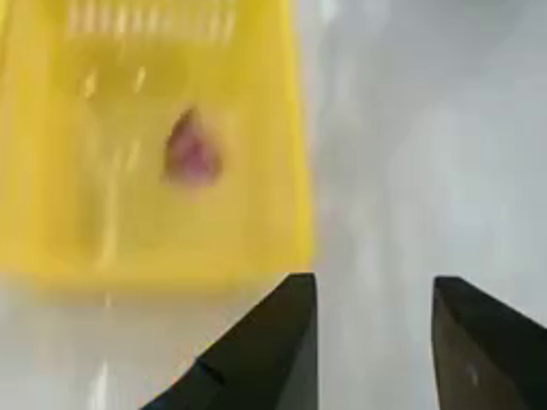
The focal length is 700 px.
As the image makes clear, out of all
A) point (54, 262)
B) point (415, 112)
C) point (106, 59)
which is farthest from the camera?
point (415, 112)

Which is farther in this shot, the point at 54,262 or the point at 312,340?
the point at 54,262

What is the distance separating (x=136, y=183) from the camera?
29.6 centimetres

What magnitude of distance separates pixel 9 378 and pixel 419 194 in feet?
0.61

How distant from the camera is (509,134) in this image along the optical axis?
34.6 centimetres

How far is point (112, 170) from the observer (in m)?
0.30

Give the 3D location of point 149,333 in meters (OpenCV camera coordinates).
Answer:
(-0.047, 0.049, 0.270)

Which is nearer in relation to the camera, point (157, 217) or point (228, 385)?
point (228, 385)

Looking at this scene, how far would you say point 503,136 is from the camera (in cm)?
34.5

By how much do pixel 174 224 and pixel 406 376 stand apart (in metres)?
0.11

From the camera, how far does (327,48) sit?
0.35m

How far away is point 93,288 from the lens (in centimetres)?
27.4

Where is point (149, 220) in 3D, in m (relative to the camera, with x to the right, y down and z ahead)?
(-0.050, 0.006, 0.289)

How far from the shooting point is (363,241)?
0.997 feet

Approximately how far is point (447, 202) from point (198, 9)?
0.478 ft

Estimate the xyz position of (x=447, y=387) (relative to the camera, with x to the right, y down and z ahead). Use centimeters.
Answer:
(2.4, 2.5, 9.5)

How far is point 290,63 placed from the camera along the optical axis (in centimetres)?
27.1

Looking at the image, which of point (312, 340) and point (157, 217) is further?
point (157, 217)

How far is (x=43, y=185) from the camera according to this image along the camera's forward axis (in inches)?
11.24

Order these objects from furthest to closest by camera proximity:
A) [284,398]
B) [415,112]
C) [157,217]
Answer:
1. [415,112]
2. [157,217]
3. [284,398]

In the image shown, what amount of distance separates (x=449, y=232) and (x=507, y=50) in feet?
0.41

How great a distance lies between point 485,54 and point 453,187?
9.1 cm

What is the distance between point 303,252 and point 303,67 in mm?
140
